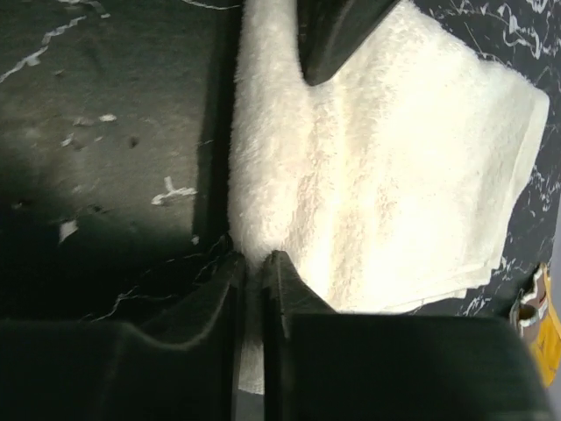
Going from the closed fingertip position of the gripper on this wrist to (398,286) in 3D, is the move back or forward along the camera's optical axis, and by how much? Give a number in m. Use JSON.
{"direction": "forward", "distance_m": 0.067}

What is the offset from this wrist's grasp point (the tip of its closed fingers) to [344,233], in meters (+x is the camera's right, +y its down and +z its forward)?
(0.039, -0.008, 0.028)

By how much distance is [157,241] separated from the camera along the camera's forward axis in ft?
0.423

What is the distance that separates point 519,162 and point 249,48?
236 millimetres

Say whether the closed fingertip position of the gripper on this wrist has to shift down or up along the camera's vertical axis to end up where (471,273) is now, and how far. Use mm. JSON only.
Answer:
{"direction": "down", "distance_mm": 28}

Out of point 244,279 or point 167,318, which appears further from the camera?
point 244,279

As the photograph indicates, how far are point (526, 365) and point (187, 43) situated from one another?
127 millimetres

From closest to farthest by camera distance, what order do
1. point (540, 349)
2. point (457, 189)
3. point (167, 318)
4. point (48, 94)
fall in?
point (167, 318), point (48, 94), point (457, 189), point (540, 349)

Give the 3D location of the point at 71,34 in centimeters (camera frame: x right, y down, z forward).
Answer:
(-5.7, -4.8, 10.2)

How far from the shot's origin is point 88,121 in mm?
109

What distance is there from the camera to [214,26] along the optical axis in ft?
0.430

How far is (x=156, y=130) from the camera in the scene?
0.123 metres

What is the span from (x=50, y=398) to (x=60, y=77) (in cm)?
9.8

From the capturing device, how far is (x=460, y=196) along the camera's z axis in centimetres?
24.8

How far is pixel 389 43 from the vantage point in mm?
165

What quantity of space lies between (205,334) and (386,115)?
13.9 centimetres

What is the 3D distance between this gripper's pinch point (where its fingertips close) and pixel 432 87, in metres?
0.130

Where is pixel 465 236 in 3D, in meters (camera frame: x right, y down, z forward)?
(0.127, 0.018, 0.262)

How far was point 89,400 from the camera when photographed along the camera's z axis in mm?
29

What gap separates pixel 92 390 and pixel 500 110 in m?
0.286

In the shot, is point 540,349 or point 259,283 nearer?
point 259,283

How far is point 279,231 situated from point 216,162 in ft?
0.114

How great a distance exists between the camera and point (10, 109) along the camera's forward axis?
9.6 centimetres

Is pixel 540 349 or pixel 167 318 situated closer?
pixel 167 318

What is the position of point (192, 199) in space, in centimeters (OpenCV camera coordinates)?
(-3.1, -0.4, 13.5)

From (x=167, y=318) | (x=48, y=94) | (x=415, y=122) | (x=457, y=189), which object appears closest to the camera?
(x=167, y=318)

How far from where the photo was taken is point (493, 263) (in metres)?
0.295
